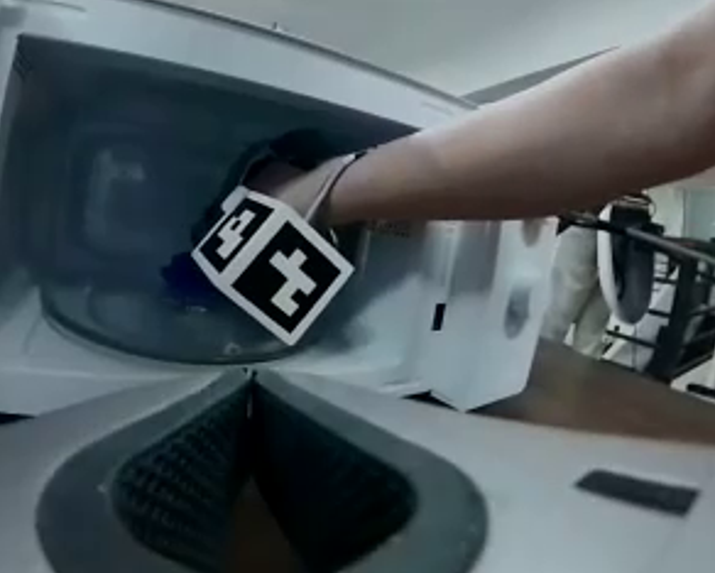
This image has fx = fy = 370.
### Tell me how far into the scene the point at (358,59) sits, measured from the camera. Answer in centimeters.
About 21.3 cm.

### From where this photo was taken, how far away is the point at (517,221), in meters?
About 0.297 m.

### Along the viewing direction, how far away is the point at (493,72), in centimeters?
About 307.7 cm.

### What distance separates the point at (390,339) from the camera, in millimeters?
About 307 mm.

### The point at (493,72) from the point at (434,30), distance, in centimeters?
About 132.4 cm.

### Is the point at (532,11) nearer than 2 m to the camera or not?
No.

